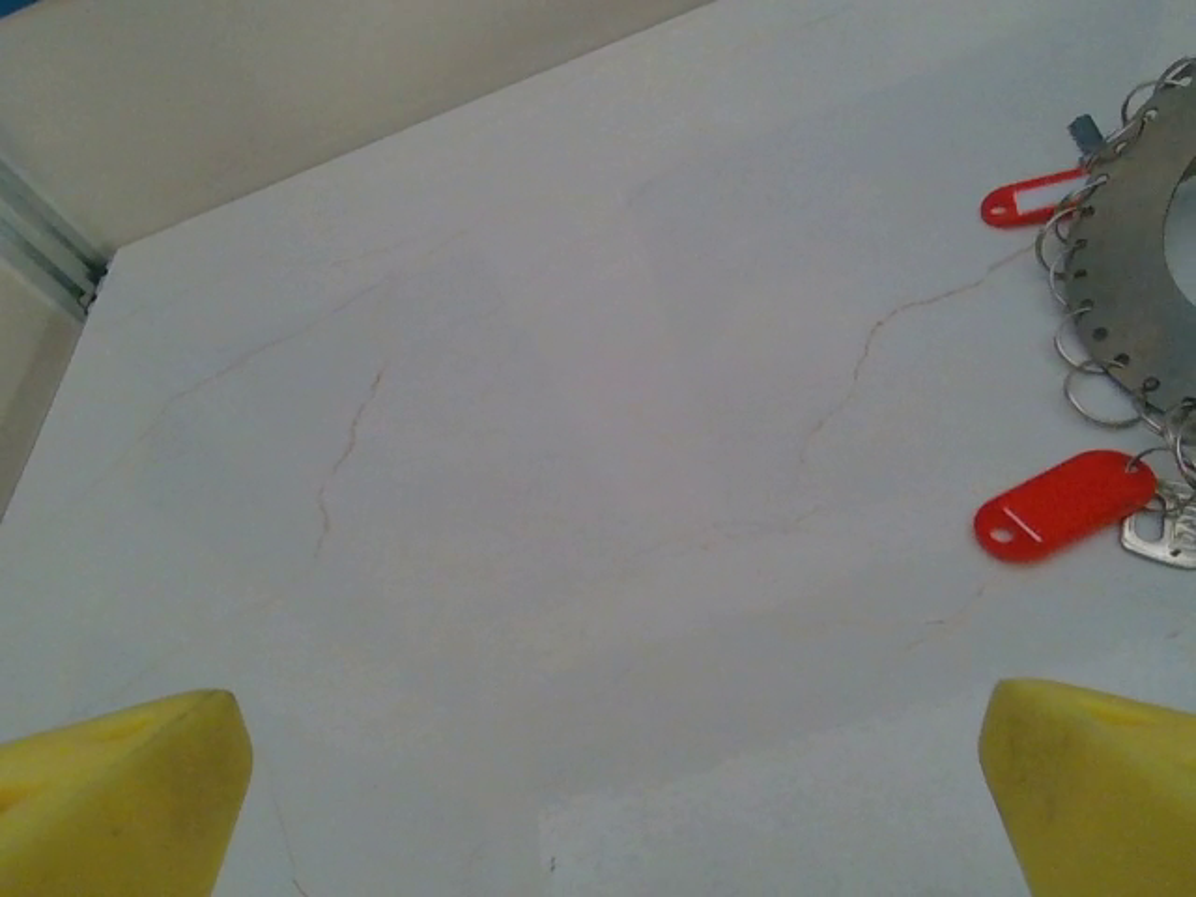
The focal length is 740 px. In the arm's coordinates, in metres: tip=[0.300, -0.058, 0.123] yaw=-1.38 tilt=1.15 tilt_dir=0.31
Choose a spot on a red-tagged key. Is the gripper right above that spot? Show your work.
Red-tagged key: at (1081, 496)
Spot straight below the gripper: (737, 871)
Gap right in the image ≈ 0.105 m
Gap up in the image ≈ 0.083 m
Image right, in the arm's axes = (cos(yaw), sin(yaw)) = (cos(-1.38), sin(-1.38)) = (0.190, -0.982)
Image up, in the arm's axes = (-sin(yaw), cos(yaw)) = (0.982, 0.190)
Move = gap right × image right + gap up × image up = 0.105 × (0.190, -0.982) + 0.083 × (0.982, 0.190) = (0.101, -0.087) m
Target = tip + move = (0.300, -0.058) + (0.101, -0.087) = (0.401, -0.145) m
Distance to move = √(0.101² + (-0.087)²) = 0.133 m
Lined up (within 0.02 m)? 0.133 ≥ 0.02, so no
